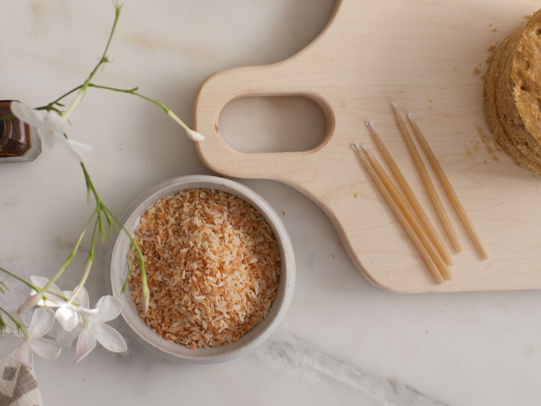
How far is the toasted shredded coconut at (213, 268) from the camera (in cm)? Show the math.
Opposite edges: (203, 188), (203, 348)
Physical size ≈ 7.3 cm
Size in the image = 348 − 188 = 160 px
Focal length ≈ 1030 px
Depth = focal length × physical size / size in the image = 1030 × 7.3 / 160 = 47.0 cm
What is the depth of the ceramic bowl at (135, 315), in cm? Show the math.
Opposite edges: (202, 174), (202, 363)
Physical size ≈ 8.7 cm
Size in the image = 363 − 174 = 189 px
Depth = focal length × physical size / size in the image = 1030 × 8.7 / 189 = 47.4 cm
